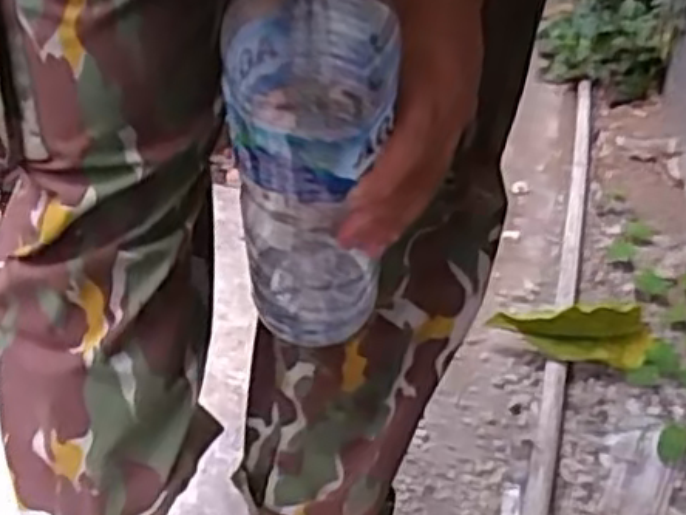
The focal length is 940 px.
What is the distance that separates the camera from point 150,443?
678mm

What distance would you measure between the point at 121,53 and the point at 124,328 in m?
0.192

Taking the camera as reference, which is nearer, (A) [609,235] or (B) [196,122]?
(B) [196,122]

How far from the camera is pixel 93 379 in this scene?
0.639 m

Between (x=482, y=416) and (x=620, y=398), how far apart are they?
16.1cm

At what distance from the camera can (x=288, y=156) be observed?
454 mm

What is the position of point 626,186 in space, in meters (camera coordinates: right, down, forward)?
(0.455, -0.113, 1.549)

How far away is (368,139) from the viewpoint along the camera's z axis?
18.15 inches

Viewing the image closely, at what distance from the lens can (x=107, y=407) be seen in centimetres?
64.7

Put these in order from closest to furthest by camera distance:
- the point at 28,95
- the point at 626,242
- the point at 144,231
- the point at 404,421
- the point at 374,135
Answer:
1. the point at 374,135
2. the point at 28,95
3. the point at 144,231
4. the point at 404,421
5. the point at 626,242

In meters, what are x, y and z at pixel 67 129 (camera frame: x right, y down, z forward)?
(-0.166, -0.077, 0.564)

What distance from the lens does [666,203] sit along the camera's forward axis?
1522mm

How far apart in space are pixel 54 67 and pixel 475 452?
0.653 m

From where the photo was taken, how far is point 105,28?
547 millimetres

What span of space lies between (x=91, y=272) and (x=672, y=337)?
829 millimetres

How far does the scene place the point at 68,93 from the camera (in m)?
0.562

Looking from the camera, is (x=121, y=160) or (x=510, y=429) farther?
(x=510, y=429)

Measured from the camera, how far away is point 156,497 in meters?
0.686

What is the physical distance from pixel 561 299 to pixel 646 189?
379mm

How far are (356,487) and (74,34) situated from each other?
1.268 ft

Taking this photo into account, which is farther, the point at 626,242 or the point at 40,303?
the point at 626,242

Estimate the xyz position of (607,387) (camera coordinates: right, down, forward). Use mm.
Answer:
(310, 153, 1120)

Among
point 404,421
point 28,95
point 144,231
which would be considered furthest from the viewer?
point 404,421
